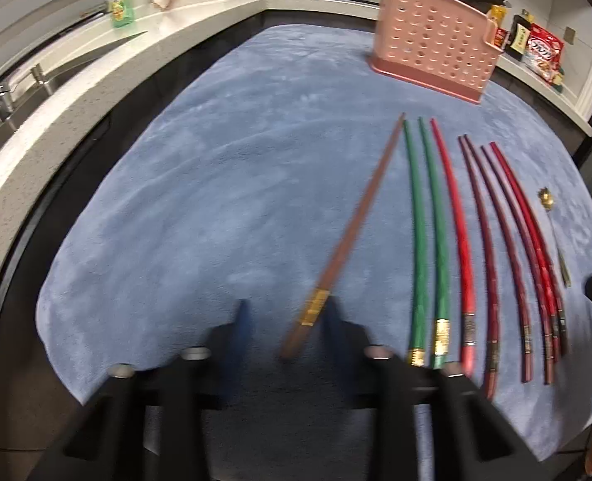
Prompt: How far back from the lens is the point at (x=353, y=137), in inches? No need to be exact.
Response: About 8 in.

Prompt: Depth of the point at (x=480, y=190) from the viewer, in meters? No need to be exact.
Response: About 0.18 m.

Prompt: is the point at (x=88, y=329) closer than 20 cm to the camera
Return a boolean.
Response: True

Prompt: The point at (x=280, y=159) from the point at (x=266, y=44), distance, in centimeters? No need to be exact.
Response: About 30 cm.

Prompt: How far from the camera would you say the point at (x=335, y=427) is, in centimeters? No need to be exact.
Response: About 10 cm.

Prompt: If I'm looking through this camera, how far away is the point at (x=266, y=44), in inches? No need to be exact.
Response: About 13 in.

